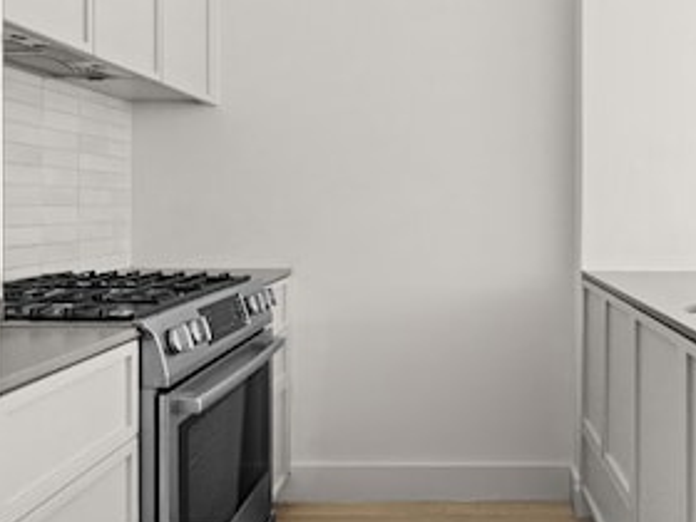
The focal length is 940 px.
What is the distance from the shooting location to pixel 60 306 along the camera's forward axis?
213 cm

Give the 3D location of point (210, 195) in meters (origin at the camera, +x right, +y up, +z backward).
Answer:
(-0.52, 0.25, -3.72)

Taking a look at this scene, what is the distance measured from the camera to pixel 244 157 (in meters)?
3.70

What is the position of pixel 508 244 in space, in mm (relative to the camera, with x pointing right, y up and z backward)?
(628, 63, -3622)

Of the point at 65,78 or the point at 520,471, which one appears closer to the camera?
the point at 65,78

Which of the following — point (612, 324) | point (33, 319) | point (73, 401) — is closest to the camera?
point (73, 401)

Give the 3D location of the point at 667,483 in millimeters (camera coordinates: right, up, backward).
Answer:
(689, -481, -1969)

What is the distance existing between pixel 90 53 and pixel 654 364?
5.18 ft

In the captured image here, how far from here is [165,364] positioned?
1.95m

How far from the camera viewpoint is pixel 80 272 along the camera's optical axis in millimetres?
3202

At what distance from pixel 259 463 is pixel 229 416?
41 cm

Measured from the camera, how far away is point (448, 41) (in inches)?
142

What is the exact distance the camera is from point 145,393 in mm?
1949

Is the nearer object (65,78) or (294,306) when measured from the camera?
(65,78)

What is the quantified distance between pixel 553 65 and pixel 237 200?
133cm

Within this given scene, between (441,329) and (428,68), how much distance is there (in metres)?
1.01

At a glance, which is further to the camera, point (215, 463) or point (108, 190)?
point (108, 190)

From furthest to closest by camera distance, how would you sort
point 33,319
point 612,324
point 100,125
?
point 100,125
point 612,324
point 33,319

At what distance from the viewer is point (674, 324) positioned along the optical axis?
1.82 m

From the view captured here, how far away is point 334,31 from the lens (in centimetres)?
365

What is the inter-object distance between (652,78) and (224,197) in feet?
5.51

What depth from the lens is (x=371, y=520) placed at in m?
3.47

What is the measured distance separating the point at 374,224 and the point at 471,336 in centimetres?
58
